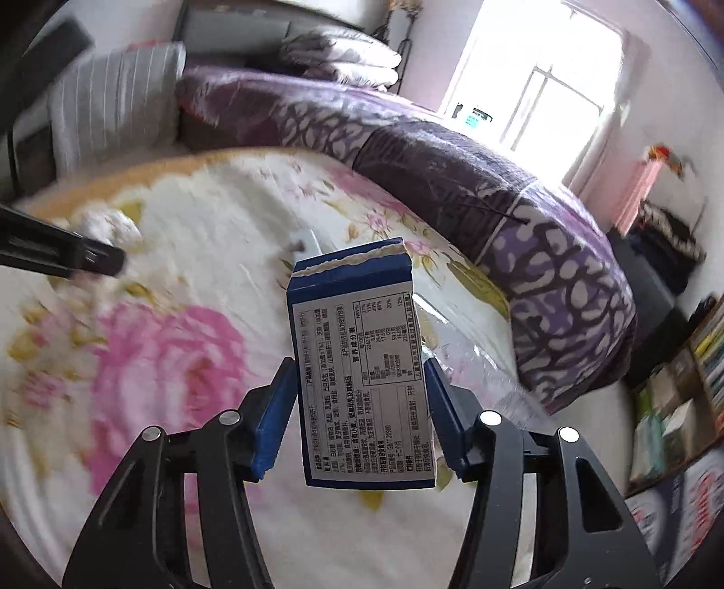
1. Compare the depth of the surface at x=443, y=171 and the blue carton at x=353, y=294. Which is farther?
The surface at x=443, y=171.
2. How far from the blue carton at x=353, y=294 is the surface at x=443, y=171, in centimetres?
~35.0 cm.
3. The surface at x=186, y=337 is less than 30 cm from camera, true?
Yes.
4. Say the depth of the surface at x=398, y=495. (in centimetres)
~13.3 cm.
